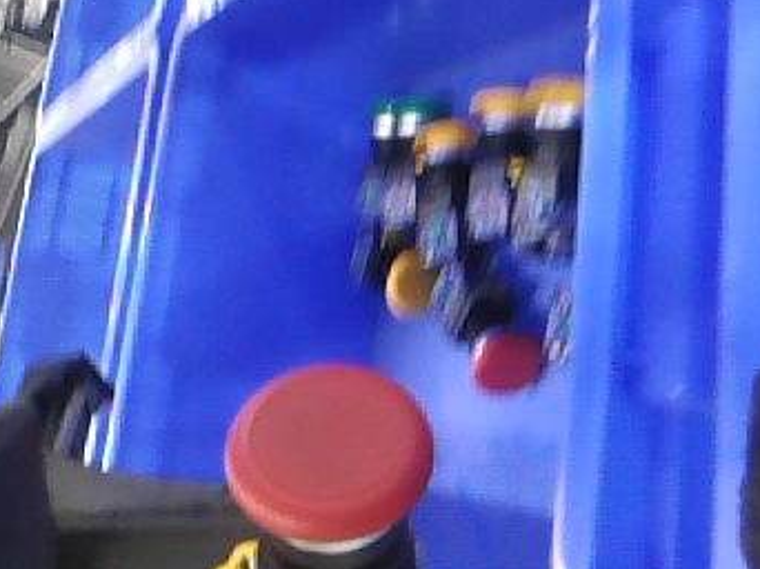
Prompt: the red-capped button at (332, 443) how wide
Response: My estimate is 3.7 centimeters.

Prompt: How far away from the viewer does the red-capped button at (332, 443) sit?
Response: The depth is 20.0 centimeters.

